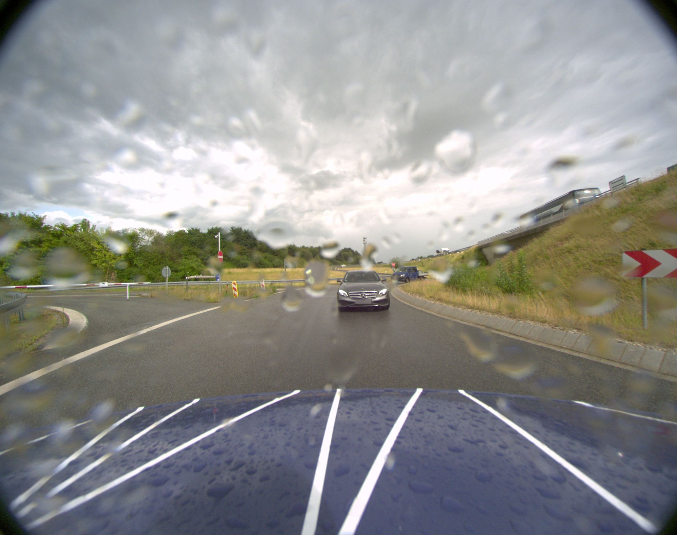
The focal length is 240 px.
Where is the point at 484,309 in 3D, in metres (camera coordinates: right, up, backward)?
(4.62, -1.25, -7.62)

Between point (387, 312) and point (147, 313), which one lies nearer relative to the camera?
point (387, 312)

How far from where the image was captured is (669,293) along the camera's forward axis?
19.6 feet

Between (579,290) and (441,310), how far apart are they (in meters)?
4.63

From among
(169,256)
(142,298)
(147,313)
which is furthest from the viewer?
(169,256)

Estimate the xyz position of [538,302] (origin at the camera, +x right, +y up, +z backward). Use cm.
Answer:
(692, -114, -828)

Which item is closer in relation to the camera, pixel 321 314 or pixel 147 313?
pixel 321 314

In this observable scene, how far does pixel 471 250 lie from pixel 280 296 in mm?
50632

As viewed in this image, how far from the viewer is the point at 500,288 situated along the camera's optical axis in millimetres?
10000

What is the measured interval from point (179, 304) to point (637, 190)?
24.6 m

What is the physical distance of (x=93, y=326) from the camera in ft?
23.2

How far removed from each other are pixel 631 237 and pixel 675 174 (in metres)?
6.36

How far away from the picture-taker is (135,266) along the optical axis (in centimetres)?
3127

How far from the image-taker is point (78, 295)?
1689cm

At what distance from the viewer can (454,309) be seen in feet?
25.3

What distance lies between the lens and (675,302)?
5.69 meters

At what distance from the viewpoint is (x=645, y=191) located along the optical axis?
39.7 ft

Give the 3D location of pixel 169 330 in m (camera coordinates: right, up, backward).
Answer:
(-4.86, -1.71, -6.78)

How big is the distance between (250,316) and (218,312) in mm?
2141

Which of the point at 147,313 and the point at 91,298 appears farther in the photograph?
the point at 91,298

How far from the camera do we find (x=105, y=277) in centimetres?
2831

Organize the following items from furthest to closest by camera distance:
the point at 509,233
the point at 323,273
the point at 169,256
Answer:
the point at 323,273
the point at 509,233
the point at 169,256

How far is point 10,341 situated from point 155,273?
30.1 meters
